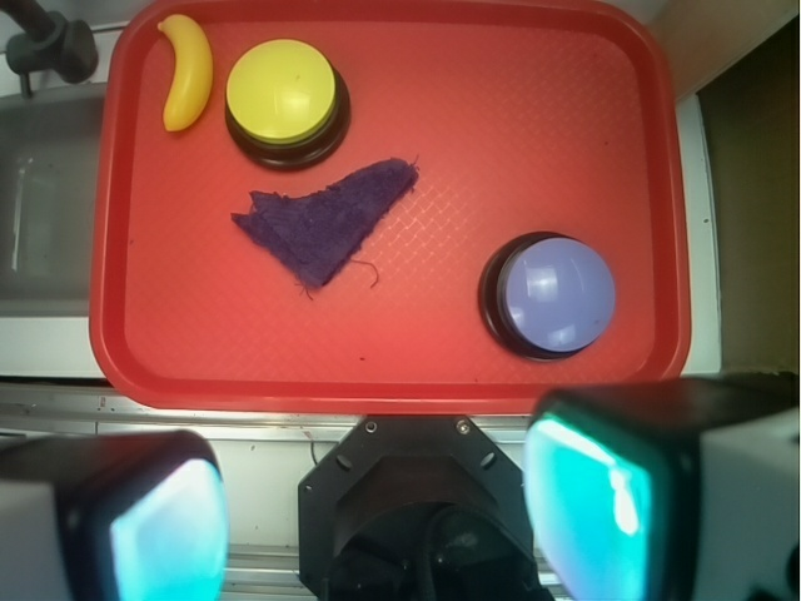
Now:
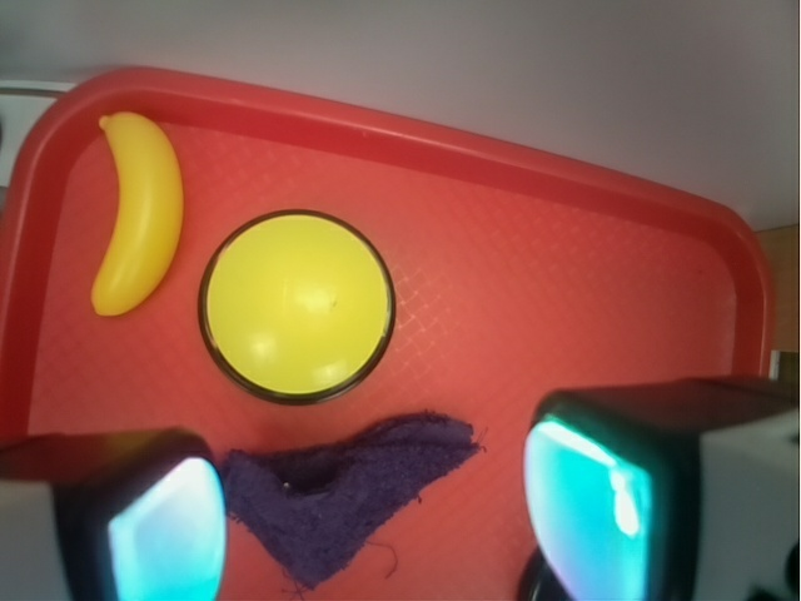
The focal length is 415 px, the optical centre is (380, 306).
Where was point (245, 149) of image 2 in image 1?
[245, 28]
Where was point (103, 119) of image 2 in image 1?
[159, 24]
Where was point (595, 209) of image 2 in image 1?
[491, 22]
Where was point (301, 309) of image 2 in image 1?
[280, 87]
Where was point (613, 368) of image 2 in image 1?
[528, 129]
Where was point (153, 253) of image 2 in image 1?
[195, 85]
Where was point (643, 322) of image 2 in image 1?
[549, 94]
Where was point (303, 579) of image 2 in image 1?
[308, 280]
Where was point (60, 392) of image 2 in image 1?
[148, 186]
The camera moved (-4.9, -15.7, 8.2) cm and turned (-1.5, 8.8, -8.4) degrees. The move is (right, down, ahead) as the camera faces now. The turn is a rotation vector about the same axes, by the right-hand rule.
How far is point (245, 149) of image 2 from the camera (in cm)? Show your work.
In image 1: (245, 28)
Lens distortion: too large to triangulate
Depth by eye: about 19.1 cm
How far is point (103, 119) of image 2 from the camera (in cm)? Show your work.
In image 1: (159, 24)
Lens distortion: too large to triangulate
Depth by eye: about 17.0 cm
